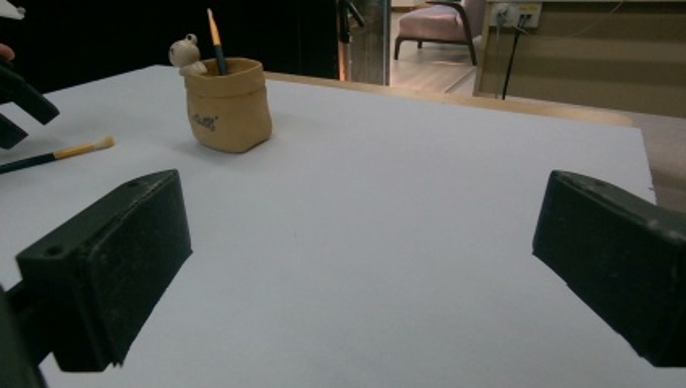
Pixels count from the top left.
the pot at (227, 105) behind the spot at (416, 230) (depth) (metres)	0.09
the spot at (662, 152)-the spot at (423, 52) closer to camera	spot at (662, 152)
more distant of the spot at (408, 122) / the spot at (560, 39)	spot at (560, 39)
